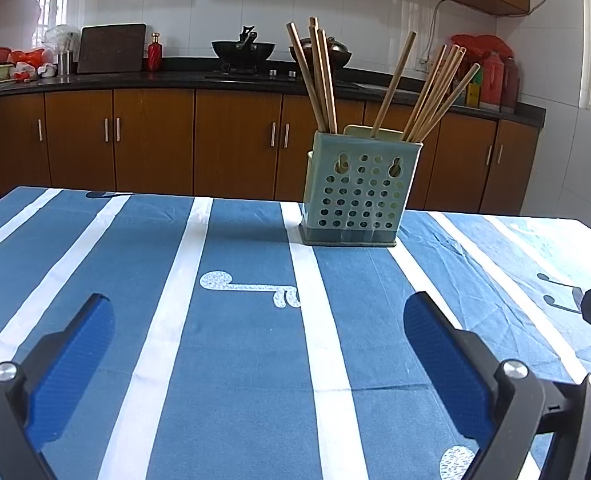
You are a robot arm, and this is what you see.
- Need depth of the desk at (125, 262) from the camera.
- 34.9 centimetres
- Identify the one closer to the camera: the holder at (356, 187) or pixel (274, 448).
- pixel (274, 448)
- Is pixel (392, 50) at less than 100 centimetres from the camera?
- no
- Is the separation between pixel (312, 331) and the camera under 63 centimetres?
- yes
